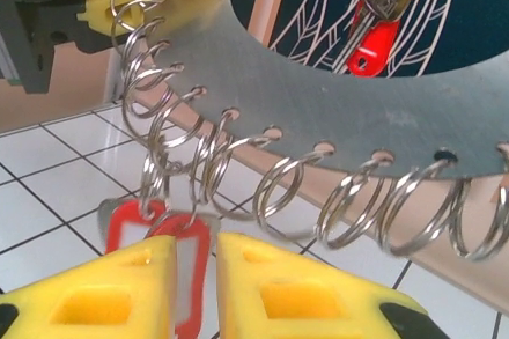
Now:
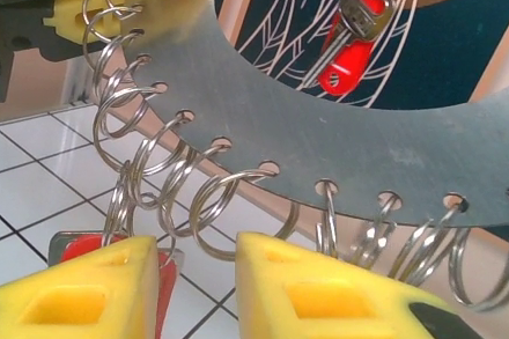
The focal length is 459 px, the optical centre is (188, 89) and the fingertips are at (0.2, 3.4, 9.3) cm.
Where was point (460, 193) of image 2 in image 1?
[450, 149]
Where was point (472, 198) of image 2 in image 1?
[461, 153]
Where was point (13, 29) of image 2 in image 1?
[51, 25]
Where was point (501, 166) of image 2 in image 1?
[492, 123]
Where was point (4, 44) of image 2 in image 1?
[44, 39]
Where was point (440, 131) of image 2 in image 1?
[435, 95]
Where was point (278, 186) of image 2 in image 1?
[280, 148]
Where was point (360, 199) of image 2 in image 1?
[355, 157]
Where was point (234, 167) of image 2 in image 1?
[241, 133]
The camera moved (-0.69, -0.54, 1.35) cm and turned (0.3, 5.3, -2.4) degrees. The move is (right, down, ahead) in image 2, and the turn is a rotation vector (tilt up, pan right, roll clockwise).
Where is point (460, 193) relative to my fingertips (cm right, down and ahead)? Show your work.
In image 1: (450, 149)
Lens distortion: small
Without the rotation = (450, 149) rotated by (-0.3, -5.3, 2.4) degrees = (394, 158)
Shift in x = 394 - 460 = -66 px
Pixels from centre = 394 - 188 = 206 px
Depth = (focal length * move right - pixels from centre * move ahead) / shift = (459 * (-0.69) - 206 * 1.35) / (-66) = (-316.71 - 278.1) / (-66) = -594.81 / (-66) = 9.0 cm
Right of the camera = (x - centre x) * depth / focal length = (460 - 188) * 9.0 / 459 = 5.3 cm
Down from the camera = (y - centre y) * depth / focal length = (193 - 89) * 9.0 / 459 = 2.0 cm
From the fingertips = (right, down, depth) - fingertips = (5.3, 2.0, 9.0) - (0.2, 3.4, 9.3) = (5.1, -1.4, -0.3) cm
Would closing now pinch that exact spot? no
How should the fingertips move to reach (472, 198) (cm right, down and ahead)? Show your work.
In image 1: (461, 153)
Lens distortion: small
Without the rotation = (461, 153) rotated by (-0.3, -5.3, 2.4) degrees = (404, 162)
Shift in x = 404 - 472 = -68 px
Pixels from centre = 404 - 188 = 216 px
Depth = (focal length * move right - pixels from centre * move ahead) / shift = (459 * (-0.69) - 216 * 1.35) / (-68) = (-316.71 - 291.6) / (-68) = -608.31 / (-68) = 8.9 cm
Right of the camera = (x - centre x) * depth / focal length = (472 - 188) * 8.9 / 459 = 5.5 cm
Down from the camera = (y - centre y) * depth / focal length = (198 - 89) * 8.9 / 459 = 2.1 cm
From the fingertips = (right, down, depth) - fingertips = (5.5, 2.1, 8.9) - (0.2, 3.4, 9.3) = (5.3, -1.3, -0.4) cm
Would closing now pinch that exact spot? no
